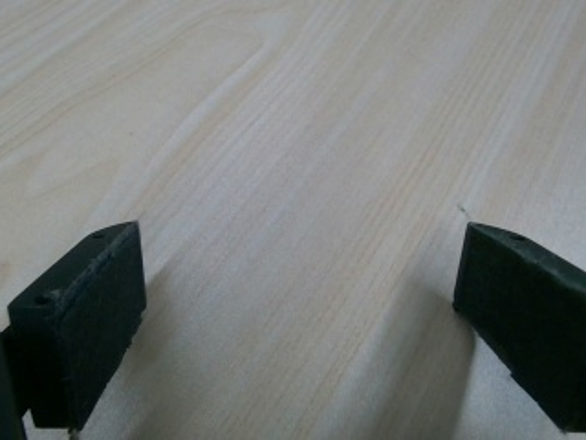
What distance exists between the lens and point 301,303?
0.103 meters

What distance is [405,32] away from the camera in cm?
15.6

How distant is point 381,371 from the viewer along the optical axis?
0.318 feet

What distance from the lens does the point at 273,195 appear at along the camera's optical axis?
0.118 meters

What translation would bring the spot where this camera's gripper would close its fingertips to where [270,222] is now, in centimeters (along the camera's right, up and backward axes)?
(-0.9, 0.6, 0.0)

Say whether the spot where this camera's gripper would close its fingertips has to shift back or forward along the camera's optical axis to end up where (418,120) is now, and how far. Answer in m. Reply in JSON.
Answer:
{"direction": "forward", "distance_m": 0.022}

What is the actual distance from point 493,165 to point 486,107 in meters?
0.025

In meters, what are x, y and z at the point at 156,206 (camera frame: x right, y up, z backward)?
(-0.040, 0.004, -0.113)

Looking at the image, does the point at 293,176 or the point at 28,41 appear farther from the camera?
the point at 28,41

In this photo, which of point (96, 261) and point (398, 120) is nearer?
point (96, 261)

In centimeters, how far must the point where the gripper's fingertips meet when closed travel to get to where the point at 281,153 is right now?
3.1

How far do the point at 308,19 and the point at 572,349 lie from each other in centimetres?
14.0

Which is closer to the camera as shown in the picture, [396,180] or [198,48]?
[396,180]

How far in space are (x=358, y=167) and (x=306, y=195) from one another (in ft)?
0.063

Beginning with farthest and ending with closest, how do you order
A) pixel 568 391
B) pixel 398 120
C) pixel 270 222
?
pixel 398 120
pixel 270 222
pixel 568 391

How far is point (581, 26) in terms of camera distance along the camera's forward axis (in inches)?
6.44

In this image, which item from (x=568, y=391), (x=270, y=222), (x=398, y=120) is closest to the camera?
(x=568, y=391)

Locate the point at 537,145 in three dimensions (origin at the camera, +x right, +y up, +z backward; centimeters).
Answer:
(7.8, 2.4, -13.3)

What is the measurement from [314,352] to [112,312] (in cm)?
4.9

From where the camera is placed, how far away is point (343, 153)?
0.415 feet

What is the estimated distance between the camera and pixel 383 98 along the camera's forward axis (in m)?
0.139

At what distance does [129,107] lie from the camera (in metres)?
0.130

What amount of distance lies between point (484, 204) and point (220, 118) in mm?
86

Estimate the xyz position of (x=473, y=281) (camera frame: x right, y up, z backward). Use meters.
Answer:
(0.038, -0.013, -0.087)

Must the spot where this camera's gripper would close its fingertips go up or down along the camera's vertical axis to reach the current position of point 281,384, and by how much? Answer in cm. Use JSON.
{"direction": "down", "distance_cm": 3.2}

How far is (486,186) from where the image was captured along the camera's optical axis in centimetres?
12.4
